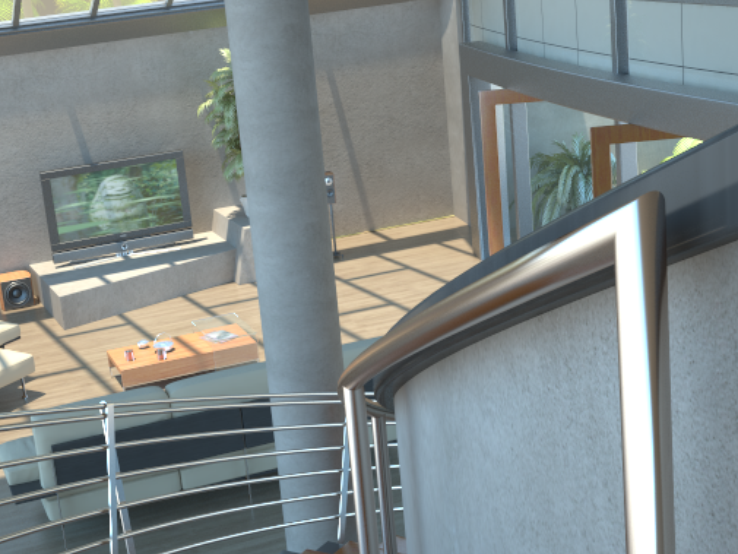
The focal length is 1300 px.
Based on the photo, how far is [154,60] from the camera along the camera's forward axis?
14114 mm

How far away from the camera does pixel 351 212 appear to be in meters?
15.4

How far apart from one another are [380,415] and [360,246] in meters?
11.5

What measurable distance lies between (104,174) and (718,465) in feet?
42.7

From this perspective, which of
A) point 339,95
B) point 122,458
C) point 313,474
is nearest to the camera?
point 313,474

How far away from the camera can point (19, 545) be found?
832 cm

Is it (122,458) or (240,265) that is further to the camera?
(240,265)

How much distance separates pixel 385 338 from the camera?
1779 millimetres

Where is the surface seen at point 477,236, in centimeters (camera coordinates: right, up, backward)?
(115, 44, -1395)

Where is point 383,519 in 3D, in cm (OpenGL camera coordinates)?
(4, -66, -357)

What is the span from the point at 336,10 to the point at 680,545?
42.6 feet

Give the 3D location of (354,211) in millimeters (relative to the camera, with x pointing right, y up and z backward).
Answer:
(-179, 784, -15456)

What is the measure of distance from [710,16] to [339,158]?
665 centimetres

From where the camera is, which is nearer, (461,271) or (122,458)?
(122,458)

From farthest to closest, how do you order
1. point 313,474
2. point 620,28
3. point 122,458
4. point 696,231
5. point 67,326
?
point 67,326 > point 620,28 > point 122,458 > point 313,474 > point 696,231

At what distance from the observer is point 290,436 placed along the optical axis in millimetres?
6324

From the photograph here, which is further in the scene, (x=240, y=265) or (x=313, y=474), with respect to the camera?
(x=240, y=265)

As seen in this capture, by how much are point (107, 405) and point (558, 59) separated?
7896 millimetres

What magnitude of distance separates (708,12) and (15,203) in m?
7.83

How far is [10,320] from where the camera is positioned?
13284 millimetres

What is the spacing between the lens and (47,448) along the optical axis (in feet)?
26.3

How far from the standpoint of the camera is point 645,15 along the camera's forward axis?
9.98 meters

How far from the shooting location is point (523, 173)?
12461 millimetres
